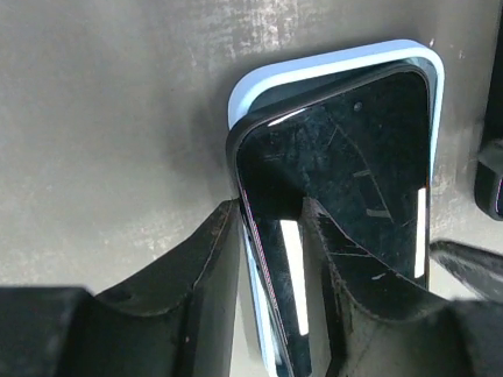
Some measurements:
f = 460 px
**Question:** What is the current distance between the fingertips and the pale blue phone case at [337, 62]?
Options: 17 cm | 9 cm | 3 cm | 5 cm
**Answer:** 5 cm

